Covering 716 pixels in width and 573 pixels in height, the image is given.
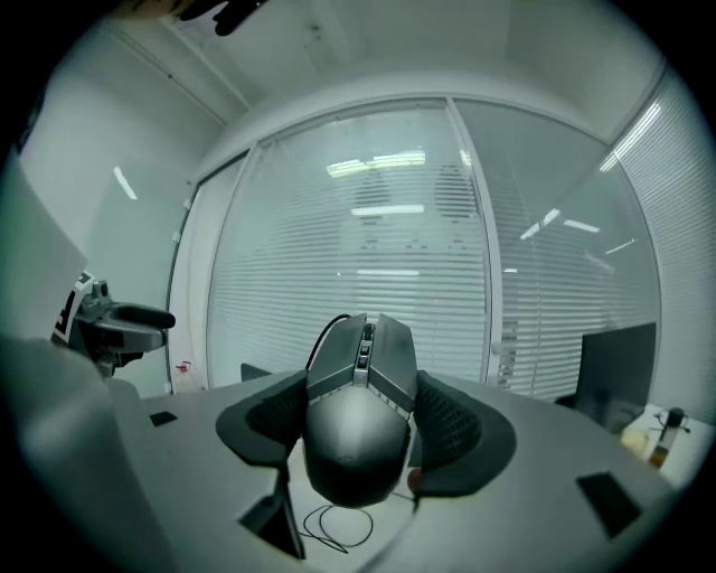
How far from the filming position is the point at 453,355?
454 mm

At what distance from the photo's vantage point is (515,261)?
0.436 meters

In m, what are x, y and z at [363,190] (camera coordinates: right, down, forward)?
(0.018, -0.401, 0.641)

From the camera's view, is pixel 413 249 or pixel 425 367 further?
pixel 413 249

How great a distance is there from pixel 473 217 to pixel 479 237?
7.9 centimetres

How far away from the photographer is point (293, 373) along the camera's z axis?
91 mm

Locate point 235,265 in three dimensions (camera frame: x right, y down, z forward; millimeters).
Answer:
(-655, -120, 785)

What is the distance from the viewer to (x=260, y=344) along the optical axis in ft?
2.145

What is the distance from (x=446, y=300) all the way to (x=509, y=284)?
0.712 ft

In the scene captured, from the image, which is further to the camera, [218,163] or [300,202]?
[218,163]

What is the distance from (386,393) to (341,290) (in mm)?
511

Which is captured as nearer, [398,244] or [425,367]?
[425,367]

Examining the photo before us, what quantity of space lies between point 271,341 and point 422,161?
0.982 metres

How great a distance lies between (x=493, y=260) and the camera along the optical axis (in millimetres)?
436

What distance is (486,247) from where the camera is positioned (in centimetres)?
46.3

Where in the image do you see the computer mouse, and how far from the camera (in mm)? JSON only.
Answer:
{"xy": [358, 421], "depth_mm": 78}

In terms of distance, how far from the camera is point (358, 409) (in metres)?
0.082

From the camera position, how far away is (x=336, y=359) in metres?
0.099
